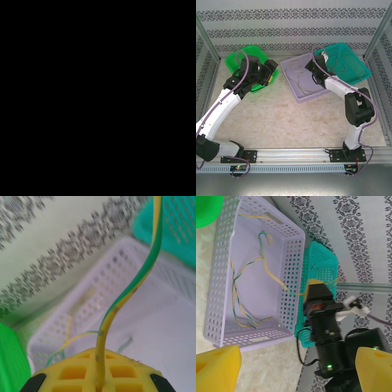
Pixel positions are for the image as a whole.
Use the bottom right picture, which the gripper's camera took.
Prompt: Compute the distance between the fingertips and the lavender basket at (214,318). I need it in m. Just the number.
Response: 0.285

